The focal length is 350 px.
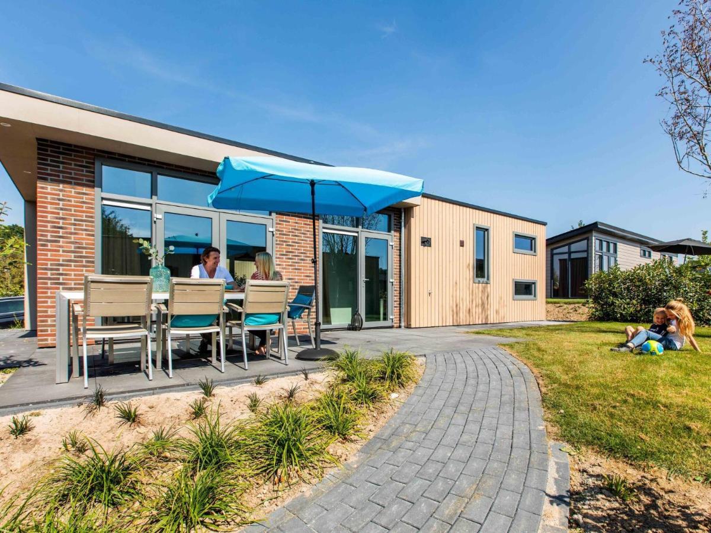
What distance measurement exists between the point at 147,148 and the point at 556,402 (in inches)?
242

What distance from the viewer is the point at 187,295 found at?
3.52 metres

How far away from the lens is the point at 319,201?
529cm

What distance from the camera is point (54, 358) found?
4305 mm

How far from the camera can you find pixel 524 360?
14.3 feet

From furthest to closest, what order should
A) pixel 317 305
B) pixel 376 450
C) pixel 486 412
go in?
pixel 317 305
pixel 486 412
pixel 376 450

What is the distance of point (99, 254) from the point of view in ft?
17.5

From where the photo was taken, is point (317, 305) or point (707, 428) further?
point (317, 305)

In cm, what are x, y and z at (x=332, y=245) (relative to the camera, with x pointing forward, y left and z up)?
(781, 52, 47)

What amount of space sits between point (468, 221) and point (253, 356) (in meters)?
7.79

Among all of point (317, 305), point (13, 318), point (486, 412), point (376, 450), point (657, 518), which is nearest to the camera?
point (657, 518)

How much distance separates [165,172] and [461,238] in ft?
24.8

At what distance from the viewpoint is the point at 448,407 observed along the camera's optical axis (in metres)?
3.00

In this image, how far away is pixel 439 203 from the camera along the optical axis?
945 cm

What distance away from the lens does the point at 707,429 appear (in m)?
2.46

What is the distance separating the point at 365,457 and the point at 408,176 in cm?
327

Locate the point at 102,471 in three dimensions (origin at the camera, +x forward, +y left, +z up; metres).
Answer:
(1.88, 1.36, -1.10)

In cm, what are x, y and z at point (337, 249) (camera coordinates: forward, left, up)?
(788, 41, 38)

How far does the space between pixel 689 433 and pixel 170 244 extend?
6561 mm

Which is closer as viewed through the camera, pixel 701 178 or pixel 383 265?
pixel 701 178

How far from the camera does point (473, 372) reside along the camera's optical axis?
3.90 meters

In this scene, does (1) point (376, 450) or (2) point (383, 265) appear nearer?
(1) point (376, 450)

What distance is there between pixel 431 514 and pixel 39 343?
5.90 meters
